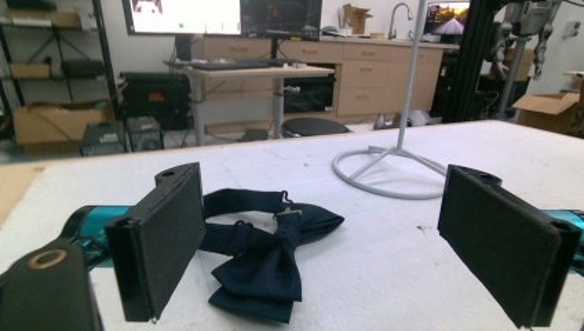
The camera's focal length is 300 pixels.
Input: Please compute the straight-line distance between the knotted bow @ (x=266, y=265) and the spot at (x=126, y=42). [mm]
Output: 2970 mm
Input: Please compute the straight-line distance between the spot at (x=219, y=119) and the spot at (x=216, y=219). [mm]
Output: 1707 mm
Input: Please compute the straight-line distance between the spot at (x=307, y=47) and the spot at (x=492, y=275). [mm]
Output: 2726 mm
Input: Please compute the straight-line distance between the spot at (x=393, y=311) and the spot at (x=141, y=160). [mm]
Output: 312 mm
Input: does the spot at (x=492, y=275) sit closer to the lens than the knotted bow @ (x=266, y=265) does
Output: Yes
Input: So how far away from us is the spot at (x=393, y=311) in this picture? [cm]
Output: 16.7 cm
